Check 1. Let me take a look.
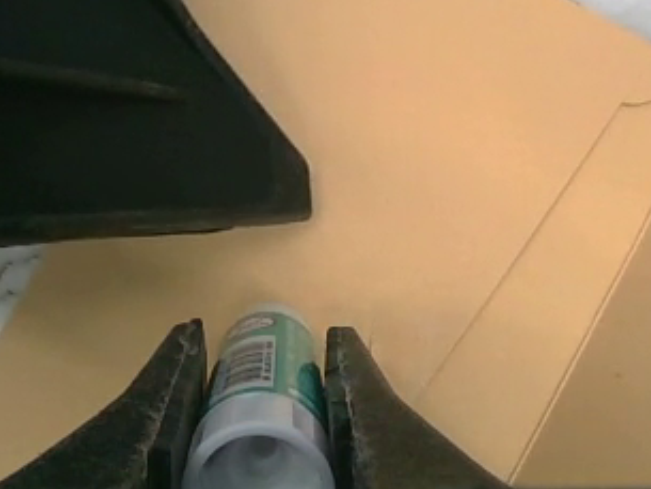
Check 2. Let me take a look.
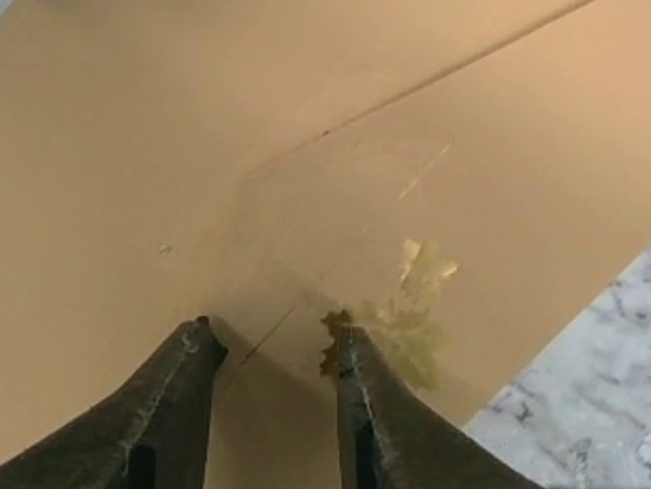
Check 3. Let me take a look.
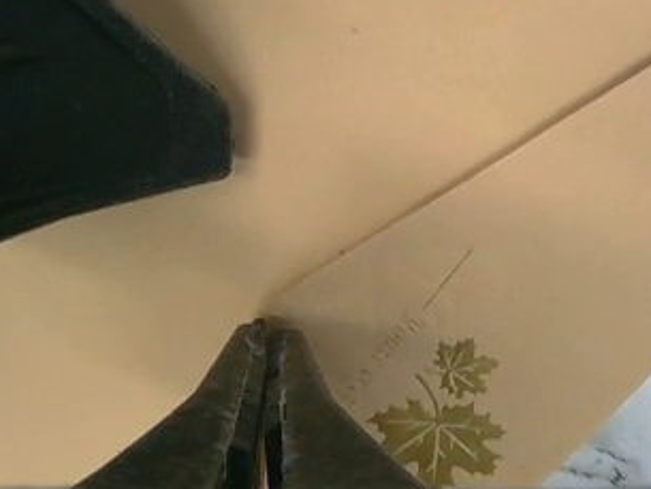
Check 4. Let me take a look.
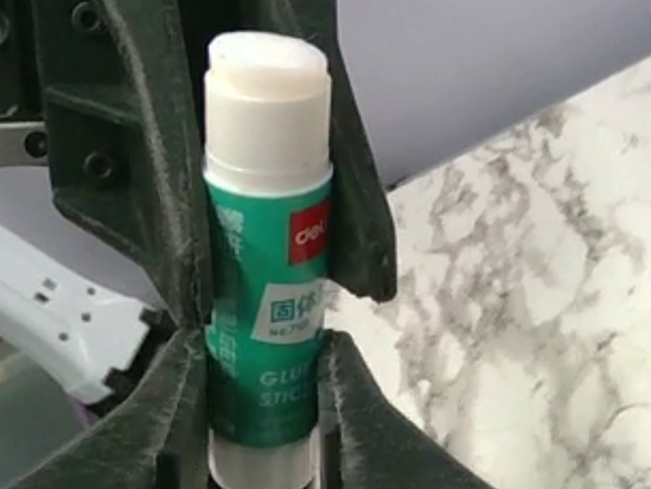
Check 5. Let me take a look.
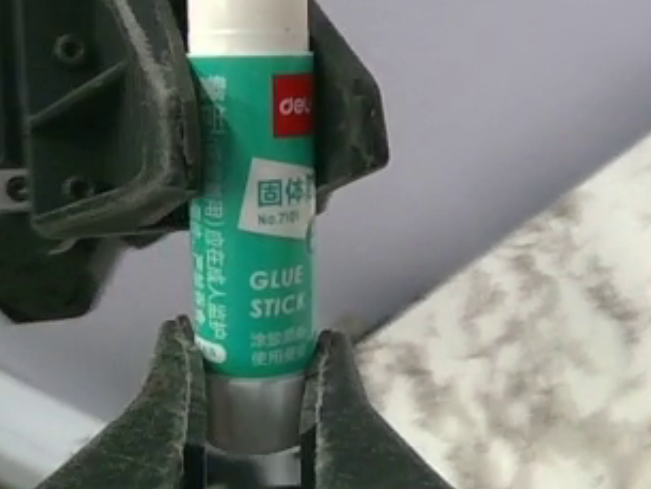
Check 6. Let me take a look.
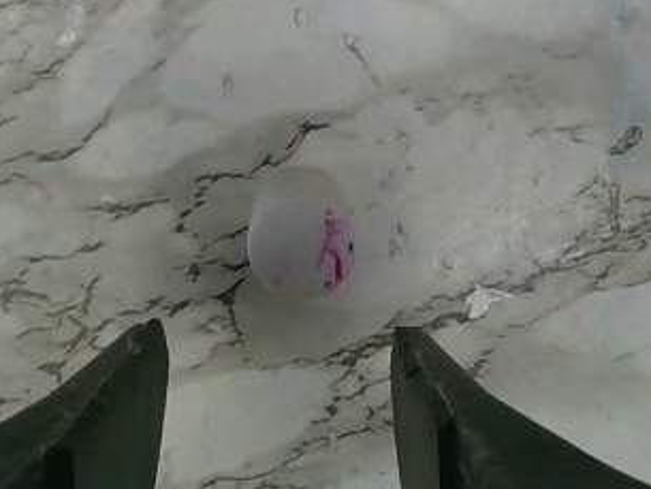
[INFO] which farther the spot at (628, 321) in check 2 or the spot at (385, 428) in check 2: the spot at (628, 321) in check 2
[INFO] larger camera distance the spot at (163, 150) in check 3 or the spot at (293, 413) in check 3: the spot at (163, 150) in check 3
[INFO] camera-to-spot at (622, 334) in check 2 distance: 151 millimeters
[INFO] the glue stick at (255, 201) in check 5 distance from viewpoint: 117 millimeters
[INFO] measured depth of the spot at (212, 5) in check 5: 114 millimeters
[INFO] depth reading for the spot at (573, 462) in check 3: 152 millimeters
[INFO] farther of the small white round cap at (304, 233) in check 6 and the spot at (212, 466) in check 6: the spot at (212, 466) in check 6
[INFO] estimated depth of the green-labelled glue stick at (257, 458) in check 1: 108 millimeters
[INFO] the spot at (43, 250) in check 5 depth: 296 millimeters
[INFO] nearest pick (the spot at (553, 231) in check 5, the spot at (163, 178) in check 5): the spot at (163, 178) in check 5
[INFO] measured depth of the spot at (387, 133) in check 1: 179 millimeters
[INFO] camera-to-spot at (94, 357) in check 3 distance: 162 millimeters
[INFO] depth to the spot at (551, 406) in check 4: 506 millimeters
